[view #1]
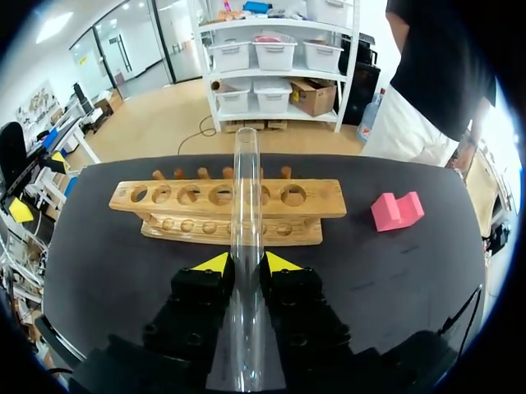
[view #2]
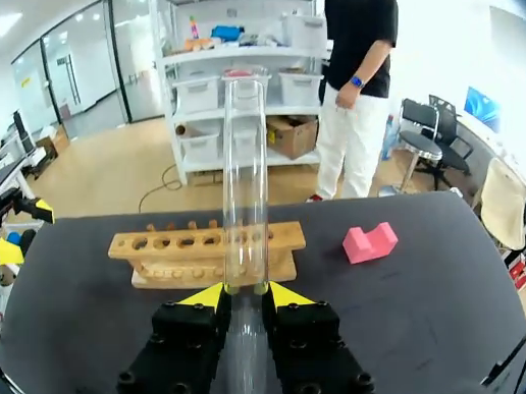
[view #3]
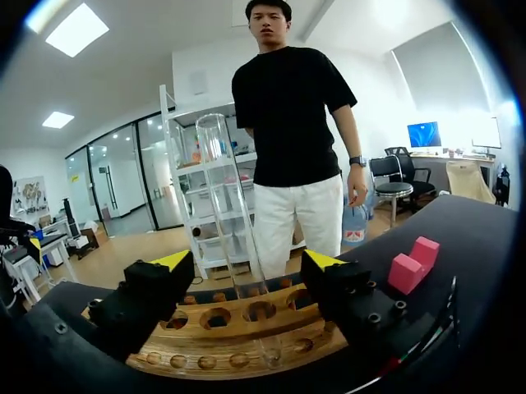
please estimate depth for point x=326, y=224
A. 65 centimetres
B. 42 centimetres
A. 65 centimetres
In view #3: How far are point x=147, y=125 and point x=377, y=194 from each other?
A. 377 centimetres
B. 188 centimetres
A. 377 centimetres
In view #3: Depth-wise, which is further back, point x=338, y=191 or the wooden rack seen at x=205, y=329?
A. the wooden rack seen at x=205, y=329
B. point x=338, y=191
B. point x=338, y=191
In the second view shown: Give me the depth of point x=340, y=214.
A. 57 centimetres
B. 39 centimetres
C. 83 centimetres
B. 39 centimetres
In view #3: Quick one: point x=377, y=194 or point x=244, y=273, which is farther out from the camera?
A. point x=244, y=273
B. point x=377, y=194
B. point x=377, y=194
